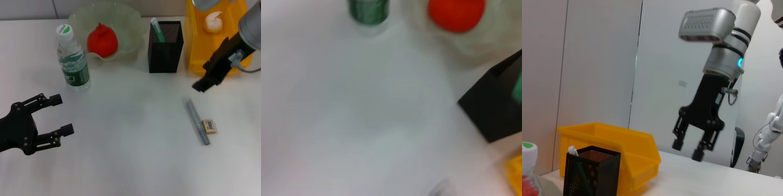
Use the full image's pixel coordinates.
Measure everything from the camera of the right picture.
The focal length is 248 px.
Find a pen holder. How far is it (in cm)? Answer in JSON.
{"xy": [591, 173], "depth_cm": 42.1}
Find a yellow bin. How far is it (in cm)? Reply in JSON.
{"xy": [616, 142], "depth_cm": 50.9}
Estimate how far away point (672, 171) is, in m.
0.725
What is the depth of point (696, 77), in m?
0.905
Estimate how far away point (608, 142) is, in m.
0.519
